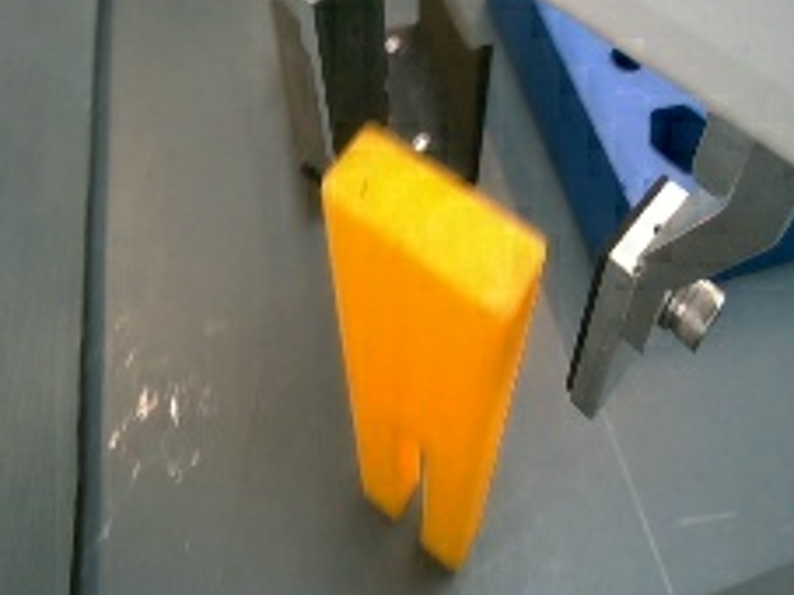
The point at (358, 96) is 0.148 m above the table.
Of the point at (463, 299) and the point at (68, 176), the point at (463, 299) is higher.
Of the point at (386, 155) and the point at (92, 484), the point at (386, 155) is higher.
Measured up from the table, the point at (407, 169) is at 0.150 m.
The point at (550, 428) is 0.000 m above the table.
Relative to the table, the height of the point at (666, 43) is 0.202 m.
